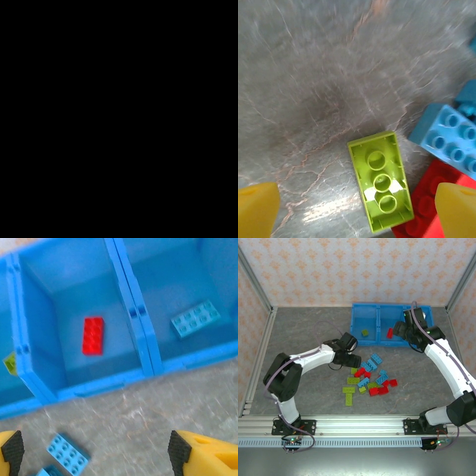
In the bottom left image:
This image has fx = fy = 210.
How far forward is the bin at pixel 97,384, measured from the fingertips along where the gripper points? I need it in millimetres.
Approximately 178 millimetres
